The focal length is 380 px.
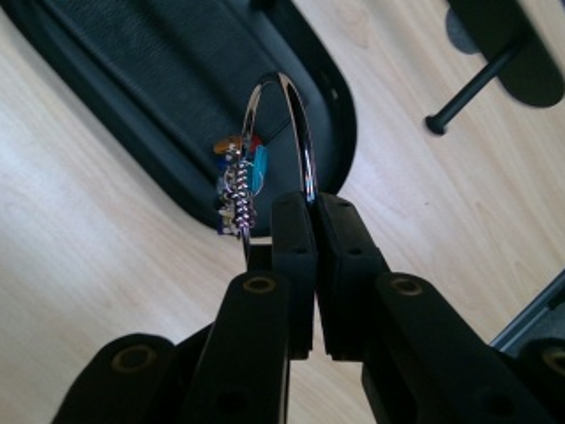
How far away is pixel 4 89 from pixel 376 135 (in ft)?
0.92

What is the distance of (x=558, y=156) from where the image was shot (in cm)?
36.8

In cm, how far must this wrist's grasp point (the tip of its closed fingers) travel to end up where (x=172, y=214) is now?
20.4

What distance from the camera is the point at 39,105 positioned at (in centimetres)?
26.5

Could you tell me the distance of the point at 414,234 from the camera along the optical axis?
0.34 meters

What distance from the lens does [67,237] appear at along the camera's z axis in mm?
280

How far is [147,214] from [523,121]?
343mm

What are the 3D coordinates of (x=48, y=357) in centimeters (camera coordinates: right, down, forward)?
(-17.9, 11.1, 28.8)

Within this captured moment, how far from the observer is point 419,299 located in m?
0.07

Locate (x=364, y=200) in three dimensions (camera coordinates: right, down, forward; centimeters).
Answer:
(7.0, -1.0, 32.9)

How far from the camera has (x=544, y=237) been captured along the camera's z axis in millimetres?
377

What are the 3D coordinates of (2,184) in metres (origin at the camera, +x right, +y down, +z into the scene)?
(-0.198, -0.019, 0.266)

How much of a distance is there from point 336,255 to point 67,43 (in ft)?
0.88

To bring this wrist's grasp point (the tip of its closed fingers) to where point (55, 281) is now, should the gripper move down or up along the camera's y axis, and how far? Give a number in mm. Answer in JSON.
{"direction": "down", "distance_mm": 44}

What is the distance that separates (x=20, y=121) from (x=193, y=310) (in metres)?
0.19

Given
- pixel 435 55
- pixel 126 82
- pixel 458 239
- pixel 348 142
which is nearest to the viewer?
pixel 126 82

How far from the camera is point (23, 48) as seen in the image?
25.8 centimetres

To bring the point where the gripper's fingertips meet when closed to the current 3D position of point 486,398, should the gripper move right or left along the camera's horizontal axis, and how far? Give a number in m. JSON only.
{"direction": "right", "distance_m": 0.019}

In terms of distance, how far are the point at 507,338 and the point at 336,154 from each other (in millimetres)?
1208

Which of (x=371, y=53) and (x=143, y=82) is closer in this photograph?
(x=143, y=82)

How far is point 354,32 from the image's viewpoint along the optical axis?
308 millimetres

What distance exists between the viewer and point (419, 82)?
32.6 centimetres

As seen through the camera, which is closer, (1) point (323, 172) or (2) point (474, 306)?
(1) point (323, 172)

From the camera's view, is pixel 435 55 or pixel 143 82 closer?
pixel 143 82

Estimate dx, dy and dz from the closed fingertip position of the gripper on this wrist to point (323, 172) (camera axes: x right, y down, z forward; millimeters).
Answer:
(26, -41, 201)

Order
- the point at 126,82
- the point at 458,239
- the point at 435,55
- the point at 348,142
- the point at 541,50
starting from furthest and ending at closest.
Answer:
the point at 458,239 → the point at 435,55 → the point at 348,142 → the point at 126,82 → the point at 541,50

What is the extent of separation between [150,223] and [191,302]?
0.07 metres
